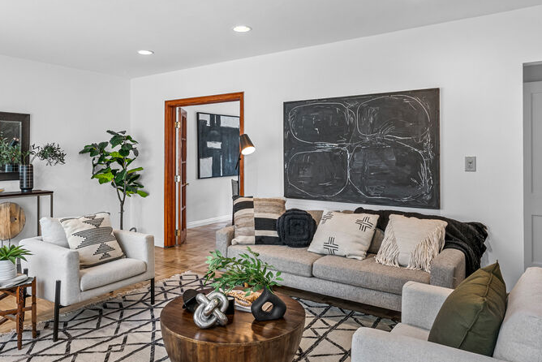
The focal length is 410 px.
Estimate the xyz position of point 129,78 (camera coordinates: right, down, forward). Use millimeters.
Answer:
(-2112, -1528, 5870)

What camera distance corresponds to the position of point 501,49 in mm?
3445

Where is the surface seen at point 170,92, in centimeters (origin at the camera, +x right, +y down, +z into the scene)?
(-138, -121, 548)

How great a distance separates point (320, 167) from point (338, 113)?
1.89ft

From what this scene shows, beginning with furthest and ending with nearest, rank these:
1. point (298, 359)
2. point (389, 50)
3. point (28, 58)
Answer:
1. point (28, 58)
2. point (389, 50)
3. point (298, 359)

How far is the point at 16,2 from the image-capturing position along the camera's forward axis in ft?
9.37

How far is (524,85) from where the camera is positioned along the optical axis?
4.06m

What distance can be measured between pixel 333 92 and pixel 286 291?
6.55 feet

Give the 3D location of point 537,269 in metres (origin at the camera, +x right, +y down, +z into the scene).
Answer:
(1.27, 0.42, 2.14)

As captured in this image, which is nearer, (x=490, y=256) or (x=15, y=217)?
(x=490, y=256)

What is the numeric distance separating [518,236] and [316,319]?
1.73 metres

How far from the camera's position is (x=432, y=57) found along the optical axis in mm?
3719

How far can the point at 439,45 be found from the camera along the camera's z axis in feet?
12.1

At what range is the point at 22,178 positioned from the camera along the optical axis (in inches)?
179

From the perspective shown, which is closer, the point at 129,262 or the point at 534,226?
the point at 129,262

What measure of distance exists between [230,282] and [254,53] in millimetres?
2913

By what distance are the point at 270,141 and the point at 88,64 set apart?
8.34 feet

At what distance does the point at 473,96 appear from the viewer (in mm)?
3575

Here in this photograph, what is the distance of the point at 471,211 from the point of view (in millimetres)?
3649

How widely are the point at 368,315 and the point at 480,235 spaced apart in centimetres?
108

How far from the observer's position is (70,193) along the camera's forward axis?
5.24 m

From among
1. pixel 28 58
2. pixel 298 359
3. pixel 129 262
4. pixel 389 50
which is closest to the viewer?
pixel 298 359

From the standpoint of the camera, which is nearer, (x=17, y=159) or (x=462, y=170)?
(x=462, y=170)
